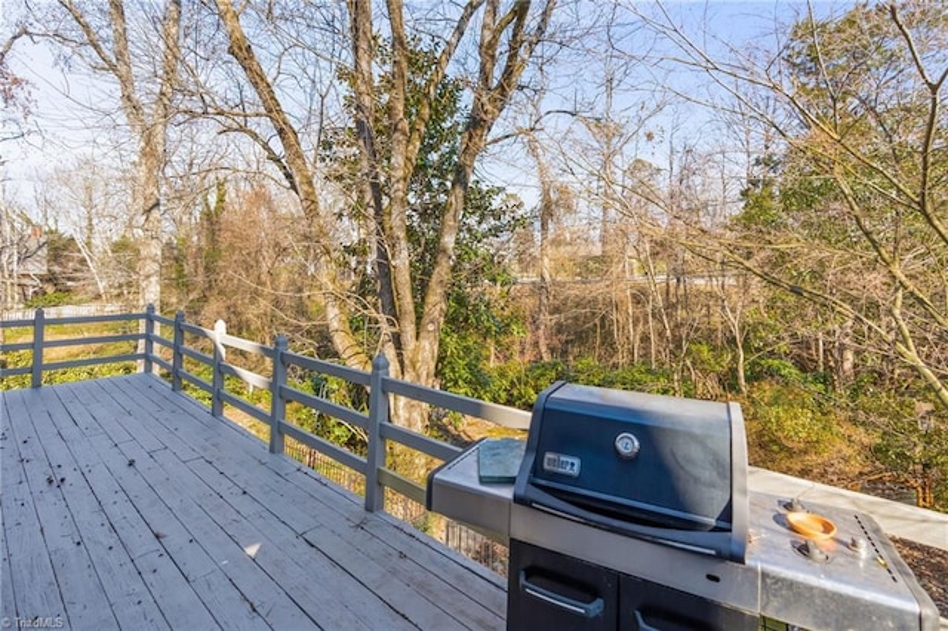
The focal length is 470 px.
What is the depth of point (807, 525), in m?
1.09
